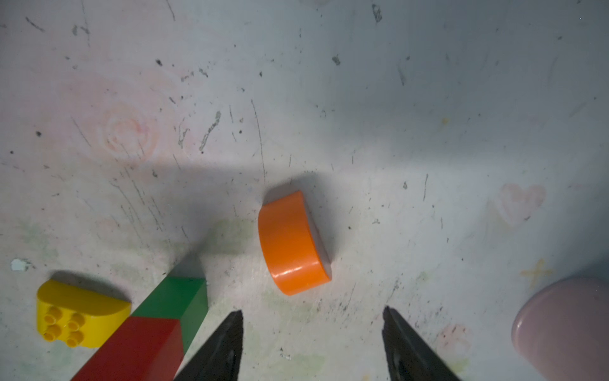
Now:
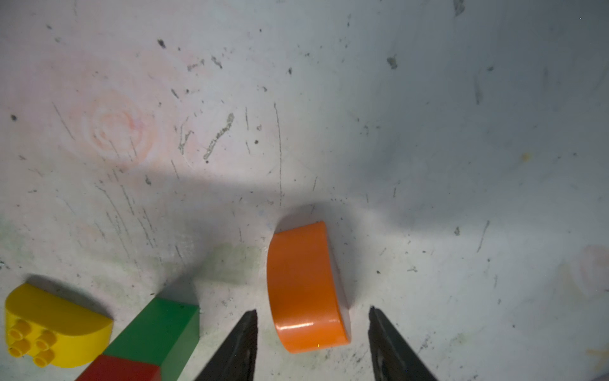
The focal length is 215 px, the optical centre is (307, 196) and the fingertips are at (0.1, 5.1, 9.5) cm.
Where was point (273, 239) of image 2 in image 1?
[261, 210]
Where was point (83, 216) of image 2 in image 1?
[100, 211]
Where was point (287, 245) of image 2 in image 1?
[273, 210]
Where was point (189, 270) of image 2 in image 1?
[194, 247]
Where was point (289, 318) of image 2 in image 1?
[282, 266]
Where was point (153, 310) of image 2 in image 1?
[166, 286]
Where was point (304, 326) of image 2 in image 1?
[294, 270]
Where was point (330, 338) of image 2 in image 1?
[316, 277]
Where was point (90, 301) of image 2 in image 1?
[110, 288]
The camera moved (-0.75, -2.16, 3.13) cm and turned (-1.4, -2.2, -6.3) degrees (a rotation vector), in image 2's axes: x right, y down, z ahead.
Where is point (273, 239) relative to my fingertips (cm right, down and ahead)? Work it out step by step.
In image 1: (261, 210)
Lens distortion: small
Corrected for the turn = (261, 210) rotated by (1.4, 2.2, 6.3) degrees = (269, 200)
Disparity in y = 200 − 239 = -39 px
Pixels from centre = 200 − 196 = 4 px
Depth = (focal length × move down − pixels from centre × move ahead) ÷ disparity = (215 × (-2.16) − 4 × 3.13) ÷ (-39) = (-464.4 − 12.52) ÷ (-39) = -476.92 ÷ (-39) = 12.2 cm
Right of the camera ≈ -1.9 cm
Down from the camera ≈ 2.2 cm
Offset = (right, down, depth) − fingertips = (-1.9, 2.2, 12.2) − (0.1, 5.1, 9.5) = (-2.0, -2.9, 2.7) cm
If I closed now, would that point be between the fingertips? no
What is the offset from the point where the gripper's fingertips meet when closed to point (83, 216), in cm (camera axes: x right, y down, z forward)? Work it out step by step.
In image 1: (100, 211)
Lens distortion: small
Corrected for the turn = (100, 211) rotated by (1.4, 2.2, 6.3) degrees = (115, 184)
Disparity in x = 115 − 83 = 32 px
Pixels from centre = 115 − 307 = -192 px
Depth = (focal length × move right − pixels from centre × move ahead) ÷ disparity = (215 × (-0.75) − (-192) × 3.13) ÷ 32 = (-161.25 − (-600.96)) ÷ 32 = 439.71 ÷ 32 = 13.7 cm
Right of the camera ≈ -14.3 cm
Down from the camera ≈ 1.1 cm
Offset = (right, down, depth) − fingertips = (-14.3, 1.1, 13.7) − (0.1, 5.1, 9.5) = (-14.4, -4.0, 4.2) cm
If I closed now, would that point be between the fingertips? no
